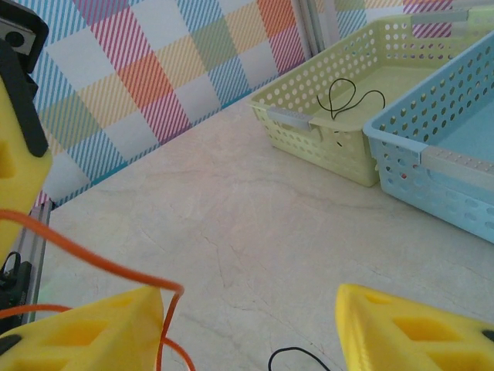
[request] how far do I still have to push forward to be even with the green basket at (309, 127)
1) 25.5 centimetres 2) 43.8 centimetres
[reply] 1
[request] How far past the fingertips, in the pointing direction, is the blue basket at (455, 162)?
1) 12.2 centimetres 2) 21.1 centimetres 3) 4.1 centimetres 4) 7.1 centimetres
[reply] 1
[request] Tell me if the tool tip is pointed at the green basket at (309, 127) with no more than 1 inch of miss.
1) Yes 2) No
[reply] 2
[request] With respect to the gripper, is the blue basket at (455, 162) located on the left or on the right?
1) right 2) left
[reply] 1
